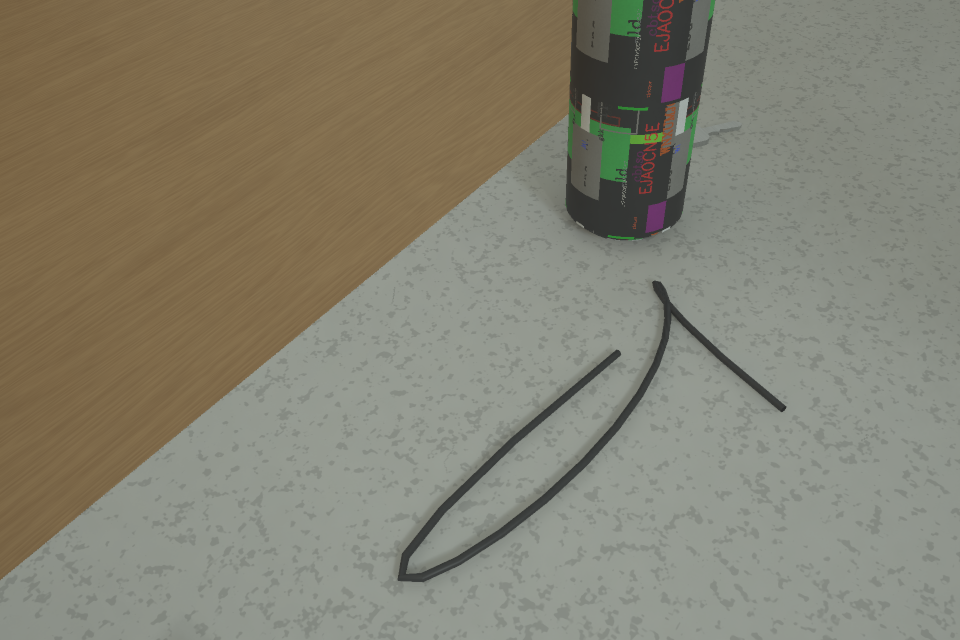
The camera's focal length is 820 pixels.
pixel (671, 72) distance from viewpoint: 0.358 m
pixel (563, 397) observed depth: 0.346 m
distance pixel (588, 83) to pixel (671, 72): 0.037 m
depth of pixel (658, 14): 0.339 m
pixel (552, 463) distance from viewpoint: 0.326 m
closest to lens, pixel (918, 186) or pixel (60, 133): pixel (918, 186)
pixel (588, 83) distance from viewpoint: 0.373 m
